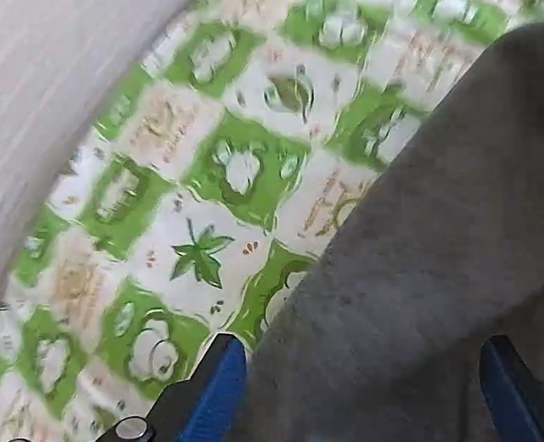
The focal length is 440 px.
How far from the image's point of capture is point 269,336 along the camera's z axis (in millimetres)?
151

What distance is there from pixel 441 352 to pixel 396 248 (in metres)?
0.040

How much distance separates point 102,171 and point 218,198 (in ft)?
0.247

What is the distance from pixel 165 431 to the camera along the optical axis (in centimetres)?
7.6

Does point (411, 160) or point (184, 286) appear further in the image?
point (184, 286)

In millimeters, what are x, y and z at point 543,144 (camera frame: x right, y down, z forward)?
(97, -29, 134)

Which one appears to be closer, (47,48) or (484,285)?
(484,285)

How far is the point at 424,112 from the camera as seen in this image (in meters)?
0.197

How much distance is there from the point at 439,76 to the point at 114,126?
0.592 ft

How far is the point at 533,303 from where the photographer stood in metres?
0.134

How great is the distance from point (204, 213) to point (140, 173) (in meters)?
0.046

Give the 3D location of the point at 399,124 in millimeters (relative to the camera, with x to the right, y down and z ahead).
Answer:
(60, -47, 198)

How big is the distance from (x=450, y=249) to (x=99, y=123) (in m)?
0.207

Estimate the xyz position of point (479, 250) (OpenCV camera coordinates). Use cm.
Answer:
(6.9, 1.0, 13.4)

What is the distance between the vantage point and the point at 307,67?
21.7 centimetres

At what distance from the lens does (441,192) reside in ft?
0.458

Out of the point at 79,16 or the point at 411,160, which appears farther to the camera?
the point at 79,16

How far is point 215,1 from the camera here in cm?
25.0

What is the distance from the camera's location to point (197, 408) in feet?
0.275

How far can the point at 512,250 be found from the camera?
0.437 feet

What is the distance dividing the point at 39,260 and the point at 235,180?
0.127 metres
